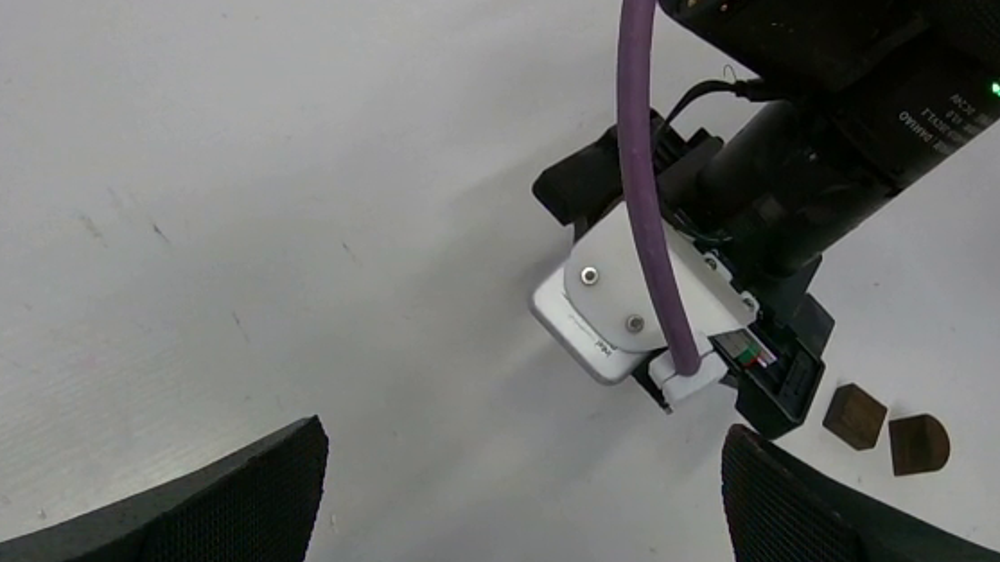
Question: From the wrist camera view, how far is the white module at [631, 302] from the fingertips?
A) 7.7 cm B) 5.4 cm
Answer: A) 7.7 cm

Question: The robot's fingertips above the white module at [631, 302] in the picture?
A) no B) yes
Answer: A) no

